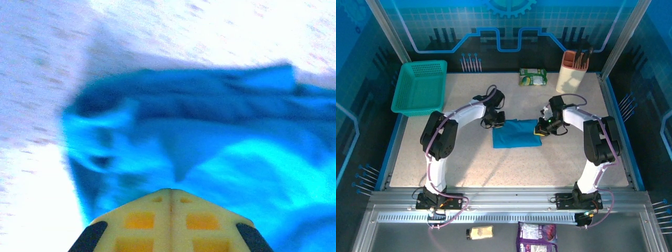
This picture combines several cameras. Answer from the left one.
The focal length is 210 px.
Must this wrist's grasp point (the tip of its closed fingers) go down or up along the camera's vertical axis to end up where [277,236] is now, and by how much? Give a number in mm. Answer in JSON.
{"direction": "down", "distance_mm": 36}

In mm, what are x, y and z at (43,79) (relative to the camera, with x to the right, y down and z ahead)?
(-57, -21, 93)

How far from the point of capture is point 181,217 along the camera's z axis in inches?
2.61

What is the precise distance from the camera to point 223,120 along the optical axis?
106 mm

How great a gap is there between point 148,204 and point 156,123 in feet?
0.121

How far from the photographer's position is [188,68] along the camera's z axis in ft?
0.364

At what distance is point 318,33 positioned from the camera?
12.7cm

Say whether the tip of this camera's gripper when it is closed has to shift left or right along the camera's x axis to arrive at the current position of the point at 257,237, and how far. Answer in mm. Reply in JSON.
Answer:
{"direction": "right", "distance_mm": 23}

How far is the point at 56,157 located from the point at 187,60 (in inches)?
3.40

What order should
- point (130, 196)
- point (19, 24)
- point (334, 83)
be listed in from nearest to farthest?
point (19, 24) → point (130, 196) → point (334, 83)

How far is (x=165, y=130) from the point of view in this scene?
0.095 metres

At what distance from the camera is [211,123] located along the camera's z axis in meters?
0.102

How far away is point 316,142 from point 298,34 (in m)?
0.066

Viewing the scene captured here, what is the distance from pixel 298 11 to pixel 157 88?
0.096 metres

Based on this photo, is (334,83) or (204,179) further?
(334,83)

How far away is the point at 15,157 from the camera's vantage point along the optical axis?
100mm

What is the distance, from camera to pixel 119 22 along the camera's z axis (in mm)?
95

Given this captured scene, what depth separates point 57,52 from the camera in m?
0.091

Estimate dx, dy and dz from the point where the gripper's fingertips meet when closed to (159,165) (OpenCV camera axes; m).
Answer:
(-0.005, -0.015, 0.007)

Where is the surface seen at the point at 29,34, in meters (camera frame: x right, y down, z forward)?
(-0.059, -0.039, 0.086)

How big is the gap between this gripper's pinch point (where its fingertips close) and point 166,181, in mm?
13

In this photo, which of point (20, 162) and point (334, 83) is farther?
point (334, 83)

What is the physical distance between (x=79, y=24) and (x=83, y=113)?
4.0 cm

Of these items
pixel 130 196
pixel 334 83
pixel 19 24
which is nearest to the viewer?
pixel 19 24

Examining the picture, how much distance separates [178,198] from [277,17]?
11.4cm

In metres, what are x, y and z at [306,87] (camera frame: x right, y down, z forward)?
(0.090, -0.025, 0.131)

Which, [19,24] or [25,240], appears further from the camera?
[25,240]
